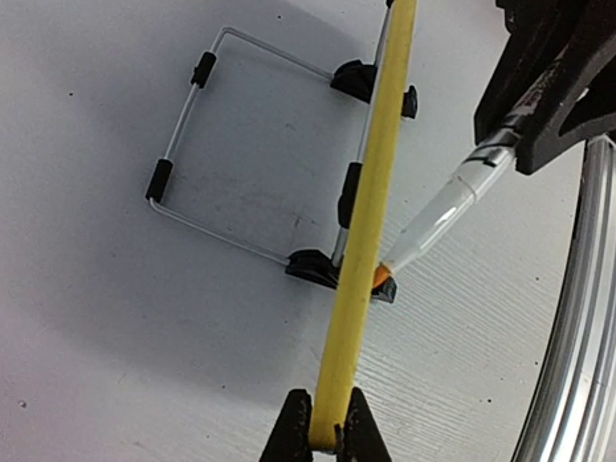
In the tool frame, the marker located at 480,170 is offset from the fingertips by 3.9 centimetres right, 3.9 centimetres up and 4.2 centimetres forward.
